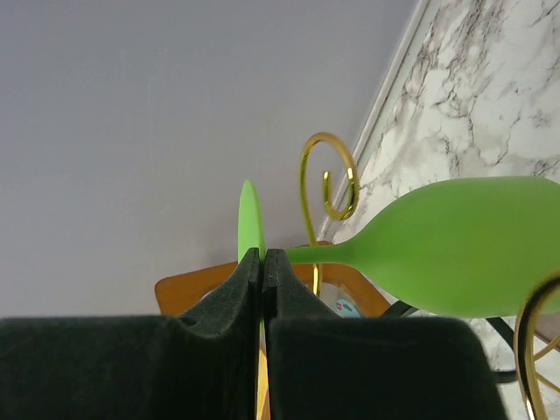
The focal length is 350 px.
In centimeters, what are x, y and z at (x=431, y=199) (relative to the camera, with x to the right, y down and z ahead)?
(7.5, -0.6, 17.1)

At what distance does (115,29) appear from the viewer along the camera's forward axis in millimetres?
290

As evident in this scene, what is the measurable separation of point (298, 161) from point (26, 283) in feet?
1.287

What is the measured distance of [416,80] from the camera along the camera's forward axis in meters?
0.411

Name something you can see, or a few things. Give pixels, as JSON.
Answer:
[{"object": "glass", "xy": [250, 224]}, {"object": "gold curl", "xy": [328, 179]}]

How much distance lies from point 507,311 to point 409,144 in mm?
307

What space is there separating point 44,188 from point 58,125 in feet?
0.256

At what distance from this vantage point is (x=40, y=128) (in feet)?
1.040

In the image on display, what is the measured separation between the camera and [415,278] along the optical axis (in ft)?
0.539

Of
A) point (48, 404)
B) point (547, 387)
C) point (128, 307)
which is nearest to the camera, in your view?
point (48, 404)

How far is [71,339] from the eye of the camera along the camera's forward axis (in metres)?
0.033

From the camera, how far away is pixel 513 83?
0.319 m

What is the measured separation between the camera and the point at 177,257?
0.528 m

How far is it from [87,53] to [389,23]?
0.325 m

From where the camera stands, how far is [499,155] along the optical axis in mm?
341

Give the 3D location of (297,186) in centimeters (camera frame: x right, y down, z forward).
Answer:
(2.5, -3.8, 53.6)

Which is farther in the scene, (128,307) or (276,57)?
(128,307)

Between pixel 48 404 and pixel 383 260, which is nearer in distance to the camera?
pixel 48 404
